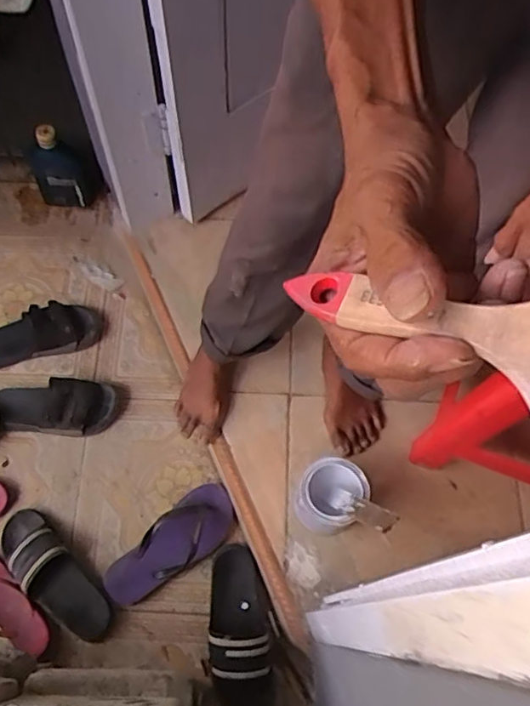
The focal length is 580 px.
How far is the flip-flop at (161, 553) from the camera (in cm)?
105.1
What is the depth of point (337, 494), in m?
0.918
